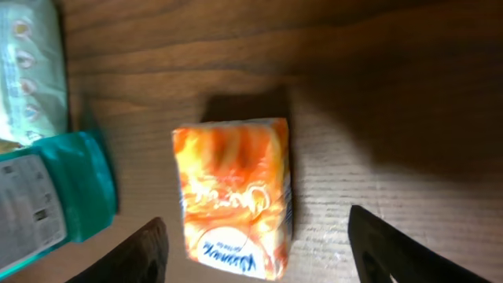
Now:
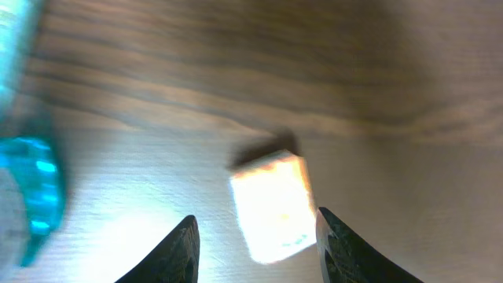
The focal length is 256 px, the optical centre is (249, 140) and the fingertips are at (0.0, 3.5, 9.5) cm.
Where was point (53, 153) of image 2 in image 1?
[98, 144]
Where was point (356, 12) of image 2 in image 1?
out of view
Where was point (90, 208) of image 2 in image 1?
[130, 194]
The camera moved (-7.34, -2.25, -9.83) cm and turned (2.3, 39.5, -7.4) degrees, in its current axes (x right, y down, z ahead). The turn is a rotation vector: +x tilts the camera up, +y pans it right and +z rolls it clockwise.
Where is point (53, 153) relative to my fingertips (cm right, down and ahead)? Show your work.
Same point in image 1: (98, 144)
Lens distortion: small
Corrected for the turn = (98, 144) rotated by (-2.3, -39.5, 7.4) degrees = (-452, 96)
Disparity in x = -452 − 53 = -505 px
Pixels from centre = -452 − 249 = -701 px
Depth = (focal length × move right − pixels from centre × move ahead) ÷ disparity = (256 × (-7.34) − (-701) × (-9.83)) ÷ (-505) = (-1879.04 − 6890.83) ÷ (-505) = -8769.87 ÷ (-505) = 17.4 cm
Right of the camera ≈ -13.5 cm
Down from the camera ≈ 0.9 cm
Offset = (right, down, depth) − fingertips = (-13.5, 0.9, 17.4) − (0.0, 3.5, 9.5) = (-13.5, -2.6, 7.9) cm
If I closed now, would that point be between the fingertips? no
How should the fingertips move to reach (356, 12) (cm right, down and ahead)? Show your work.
Same point in image 1: out of view, so can't triangulate
Depth by eye ≈ 21.2 cm
Right of the camera ≈ 9.0 cm
Down from the camera ≈ -10.7 cm
Offset = (right, down, depth) − fingertips = (9.0, -10.7, 21.2) − (0.0, 3.5, 9.5) = (9.0, -14.2, 11.7) cm
If I closed now, would that point be between the fingertips? no
